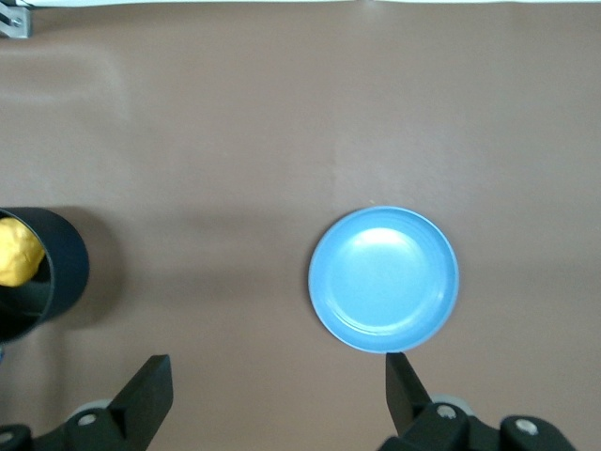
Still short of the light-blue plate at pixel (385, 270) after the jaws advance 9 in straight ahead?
yes
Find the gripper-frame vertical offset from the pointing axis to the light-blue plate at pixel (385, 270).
The gripper's vertical error to the light-blue plate at pixel (385, 270), expressed in its own frame, is 1.5 in down.
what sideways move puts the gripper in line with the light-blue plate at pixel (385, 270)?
Roughly 5.0 in right for the light-blue plate at pixel (385, 270).
